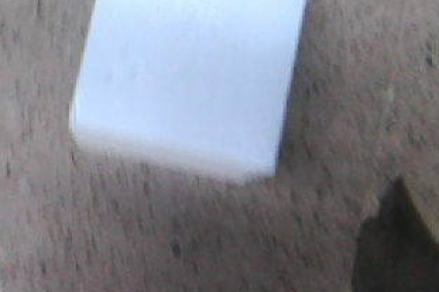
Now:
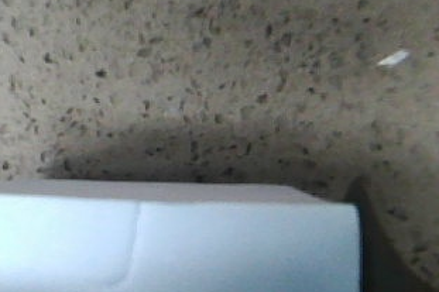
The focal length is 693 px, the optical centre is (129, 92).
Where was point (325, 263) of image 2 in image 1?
moved
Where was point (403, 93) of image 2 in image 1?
out of view
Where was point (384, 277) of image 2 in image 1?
on the gripper
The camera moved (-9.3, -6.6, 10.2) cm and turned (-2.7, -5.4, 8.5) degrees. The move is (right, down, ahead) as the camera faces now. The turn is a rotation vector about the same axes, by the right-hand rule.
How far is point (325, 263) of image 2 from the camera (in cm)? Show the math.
Match in image 1: it moved, so can't triangulate
Depth ≈ 9.8 cm
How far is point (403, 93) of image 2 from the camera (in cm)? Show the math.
Match in image 1: out of view, so can't triangulate
Depth ≈ 16.4 cm
